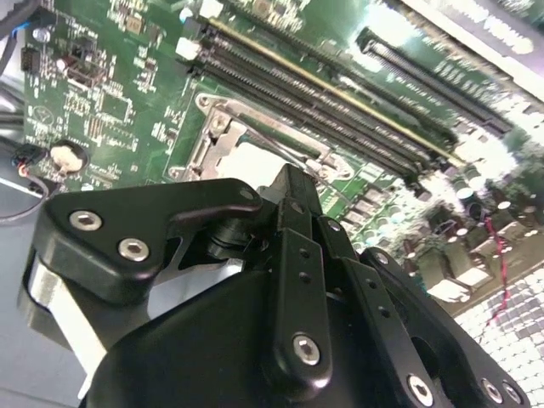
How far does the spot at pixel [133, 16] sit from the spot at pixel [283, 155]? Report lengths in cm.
10.4
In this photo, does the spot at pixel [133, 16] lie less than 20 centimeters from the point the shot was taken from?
Yes.
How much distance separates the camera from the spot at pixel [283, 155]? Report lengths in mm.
199
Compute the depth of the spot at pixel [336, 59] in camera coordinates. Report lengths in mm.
168
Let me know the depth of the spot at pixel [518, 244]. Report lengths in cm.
21.1
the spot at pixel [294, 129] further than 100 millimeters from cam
Yes.
